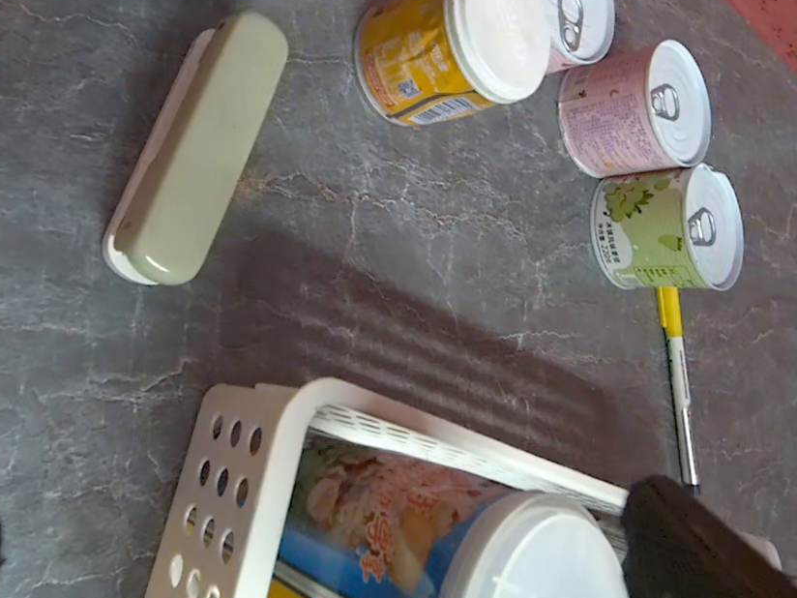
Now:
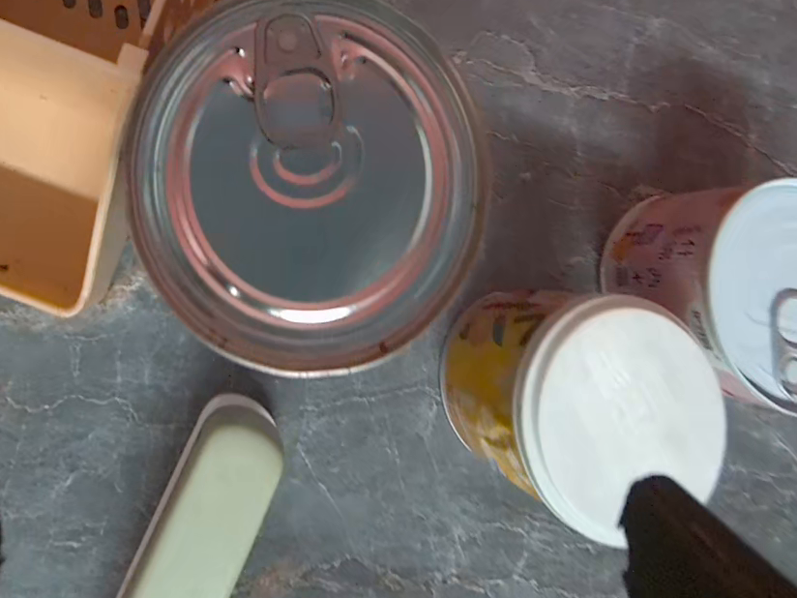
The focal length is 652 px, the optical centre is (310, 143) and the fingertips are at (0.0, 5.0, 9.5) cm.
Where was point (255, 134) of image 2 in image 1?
out of view
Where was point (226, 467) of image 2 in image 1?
[252, 41]
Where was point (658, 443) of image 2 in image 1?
[521, 37]
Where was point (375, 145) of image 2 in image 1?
out of view
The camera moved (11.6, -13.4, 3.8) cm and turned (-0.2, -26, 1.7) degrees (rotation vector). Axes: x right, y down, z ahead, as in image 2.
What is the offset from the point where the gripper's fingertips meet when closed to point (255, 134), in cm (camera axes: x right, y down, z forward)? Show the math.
Match in image 1: out of view, so can't triangulate
Estimated depth ≈ 15.3 cm
Right of the camera = (x - centre x) · depth / focal length = (255 - 310) · 15.3 / 652 = -1.3 cm
Down from the camera = (y - centre y) · depth / focal length = (134 - 143) · 15.3 / 652 = -0.2 cm
From the fingertips = (right, down, depth) - fingertips = (-1.3, -0.2, 15.3) - (0.0, 5.0, 9.5) = (-1.3, -5.2, 5.8) cm
Would closing now pinch that exact spot? no
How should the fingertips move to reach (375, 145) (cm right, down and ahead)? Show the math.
Match in image 1: out of view, so can't triangulate
Estimated depth ≈ 15.6 cm
Right of the camera = (x - centre x) · depth / focal length = (375 - 310) · 15.6 / 652 = 1.6 cm
Down from the camera = (y - centre y) · depth / focal length = (145 - 143) · 15.6 / 652 = 0.0 cm
From the fingertips = (right, down, depth) - fingertips = (1.6, 0.0, 15.6) - (0.0, 5.0, 9.5) = (1.6, -5.0, 6.1) cm
Would closing now pinch that exact spot? no
